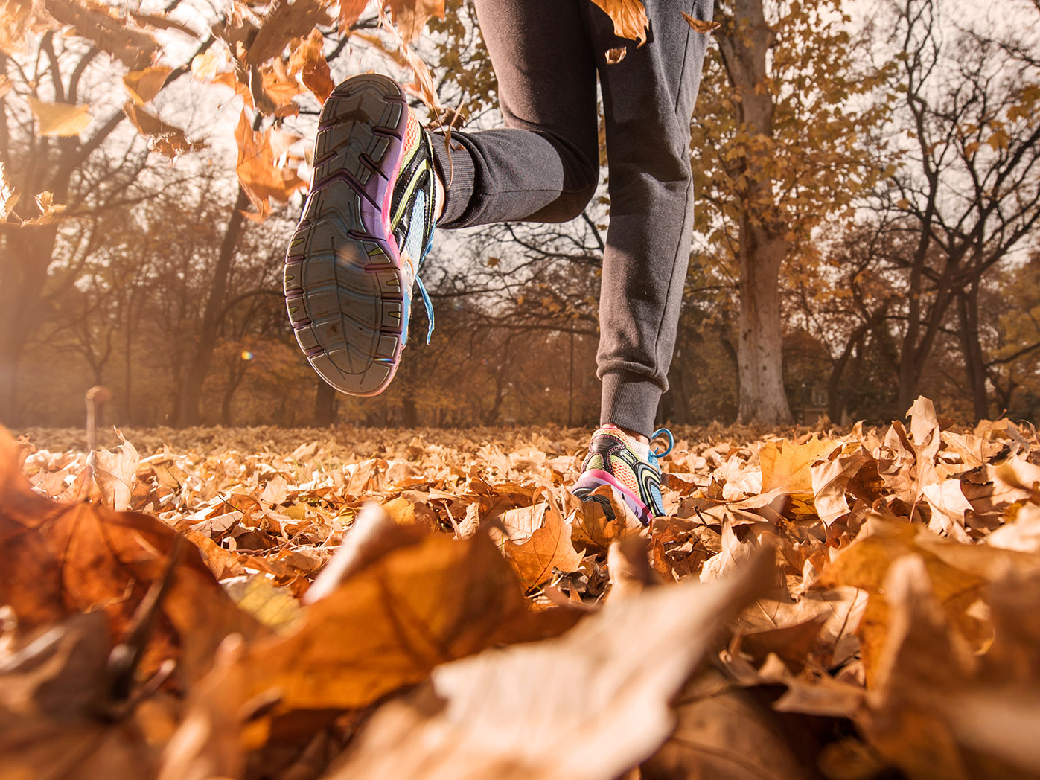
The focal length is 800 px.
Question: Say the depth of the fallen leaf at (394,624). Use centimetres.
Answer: around 25 centimetres

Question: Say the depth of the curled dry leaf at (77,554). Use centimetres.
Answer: around 32 centimetres

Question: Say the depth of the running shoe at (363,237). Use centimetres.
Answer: around 62 centimetres

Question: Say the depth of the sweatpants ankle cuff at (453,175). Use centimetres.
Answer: around 71 centimetres

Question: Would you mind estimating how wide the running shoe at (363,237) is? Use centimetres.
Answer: around 11 centimetres

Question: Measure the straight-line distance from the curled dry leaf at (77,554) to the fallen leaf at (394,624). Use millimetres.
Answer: around 153 millimetres

